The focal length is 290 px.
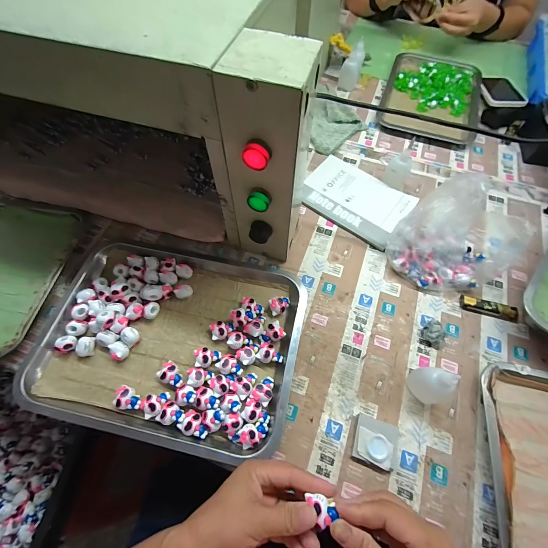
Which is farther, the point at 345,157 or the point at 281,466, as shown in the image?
the point at 345,157

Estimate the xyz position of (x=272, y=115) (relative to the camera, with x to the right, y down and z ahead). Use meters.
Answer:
(-0.001, -0.145, 0.263)

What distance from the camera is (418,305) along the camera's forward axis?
0.447 meters

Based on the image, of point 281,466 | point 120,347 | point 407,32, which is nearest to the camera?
point 281,466

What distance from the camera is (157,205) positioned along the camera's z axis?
515mm

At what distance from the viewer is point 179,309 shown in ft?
1.422

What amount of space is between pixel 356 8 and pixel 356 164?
24.41 inches

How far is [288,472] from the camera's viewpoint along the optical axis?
11.09 inches

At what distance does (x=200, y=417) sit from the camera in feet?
1.150

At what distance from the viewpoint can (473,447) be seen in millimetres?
358

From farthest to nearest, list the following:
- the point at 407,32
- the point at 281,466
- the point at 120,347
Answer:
the point at 407,32
the point at 120,347
the point at 281,466

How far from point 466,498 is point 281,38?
53.2cm

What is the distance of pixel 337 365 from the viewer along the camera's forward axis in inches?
15.85

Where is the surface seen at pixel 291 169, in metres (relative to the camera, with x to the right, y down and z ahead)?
(0.018, -0.112, 0.307)

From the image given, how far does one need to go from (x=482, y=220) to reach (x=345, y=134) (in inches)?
12.37

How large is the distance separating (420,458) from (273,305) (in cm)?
26.4

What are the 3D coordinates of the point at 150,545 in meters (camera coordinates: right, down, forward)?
(-0.105, 0.231, 0.245)

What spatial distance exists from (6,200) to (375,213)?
0.683 meters

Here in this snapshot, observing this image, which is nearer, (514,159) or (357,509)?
(357,509)

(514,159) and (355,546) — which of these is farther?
(514,159)

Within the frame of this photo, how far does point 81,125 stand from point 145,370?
0.532 meters

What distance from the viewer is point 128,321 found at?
1.349 ft

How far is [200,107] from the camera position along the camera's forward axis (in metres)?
0.278
